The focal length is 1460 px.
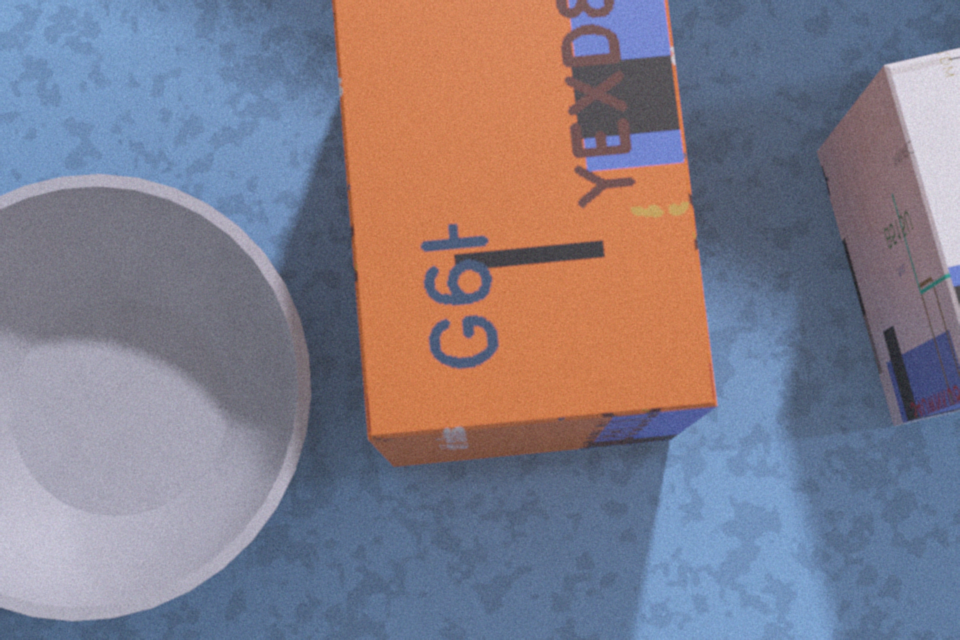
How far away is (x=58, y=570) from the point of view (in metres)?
0.35

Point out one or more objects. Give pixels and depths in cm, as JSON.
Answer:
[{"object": "box", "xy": [520, 226], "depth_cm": 29.9}]

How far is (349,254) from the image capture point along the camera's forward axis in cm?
38.0

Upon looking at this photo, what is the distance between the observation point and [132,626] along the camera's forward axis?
0.36 metres

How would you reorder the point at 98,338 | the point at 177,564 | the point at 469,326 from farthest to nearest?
the point at 98,338 → the point at 177,564 → the point at 469,326

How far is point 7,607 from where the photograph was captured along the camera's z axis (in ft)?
1.09

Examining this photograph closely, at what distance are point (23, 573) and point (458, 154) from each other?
0.15 metres

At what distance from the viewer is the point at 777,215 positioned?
0.38 m

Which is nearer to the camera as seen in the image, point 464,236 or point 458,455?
point 464,236

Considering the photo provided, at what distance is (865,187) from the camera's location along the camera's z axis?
1.148 ft

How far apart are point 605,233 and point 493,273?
0.96 inches

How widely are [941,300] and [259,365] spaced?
163 mm

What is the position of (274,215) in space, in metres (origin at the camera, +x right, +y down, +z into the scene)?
(-0.054, -0.027, 0.382)

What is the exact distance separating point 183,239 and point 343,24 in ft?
0.27

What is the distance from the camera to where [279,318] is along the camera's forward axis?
0.35 meters

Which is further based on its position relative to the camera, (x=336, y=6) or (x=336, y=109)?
(x=336, y=109)

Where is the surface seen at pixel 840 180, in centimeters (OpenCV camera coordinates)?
(9.1, -3.5, 36.9)

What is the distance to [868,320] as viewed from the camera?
37.2cm
